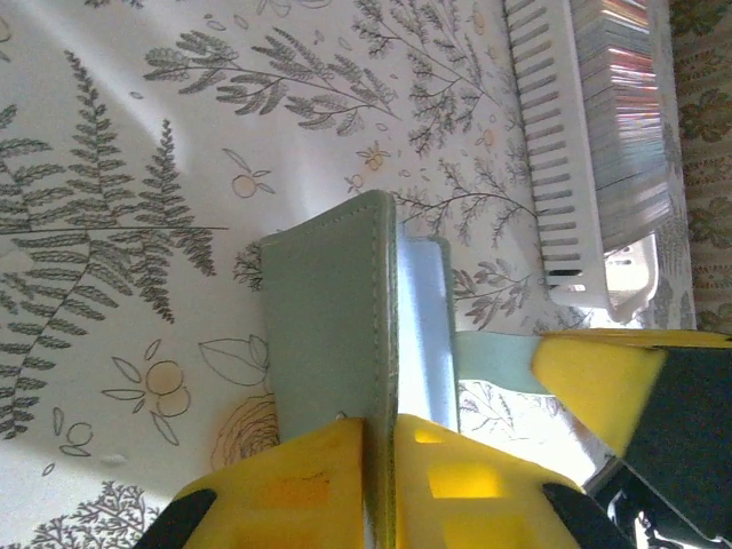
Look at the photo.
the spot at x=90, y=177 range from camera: 12.2 centimeters
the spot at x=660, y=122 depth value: 29.5 centimeters
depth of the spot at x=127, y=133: 12.8 centimeters
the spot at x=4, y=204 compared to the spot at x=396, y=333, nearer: The spot at x=396, y=333
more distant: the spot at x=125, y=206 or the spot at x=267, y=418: The spot at x=267, y=418
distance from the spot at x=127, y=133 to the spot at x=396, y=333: 10.2 centimeters
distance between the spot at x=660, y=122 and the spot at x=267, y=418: 31.0 centimeters
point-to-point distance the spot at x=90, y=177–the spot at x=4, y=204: 2.1 centimeters
